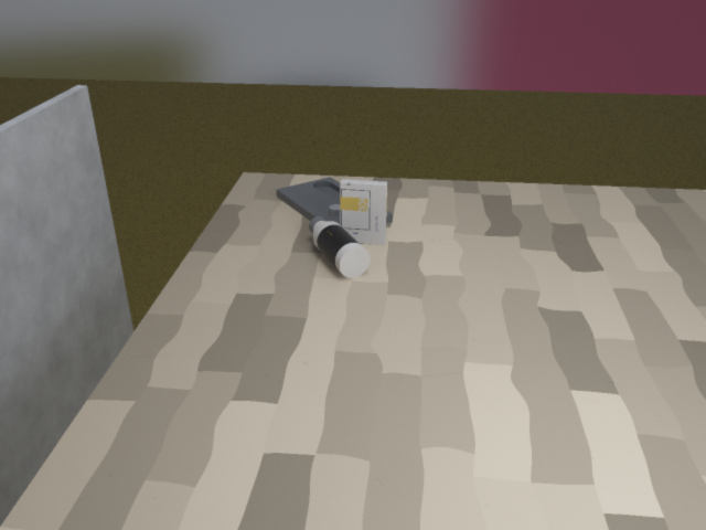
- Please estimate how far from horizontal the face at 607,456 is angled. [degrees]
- 0°
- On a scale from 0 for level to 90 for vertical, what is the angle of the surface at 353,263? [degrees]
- 90°
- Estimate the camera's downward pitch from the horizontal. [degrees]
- 29°
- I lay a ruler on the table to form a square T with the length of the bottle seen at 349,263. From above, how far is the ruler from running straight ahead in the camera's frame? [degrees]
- 64°
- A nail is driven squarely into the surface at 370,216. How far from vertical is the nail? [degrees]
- 90°
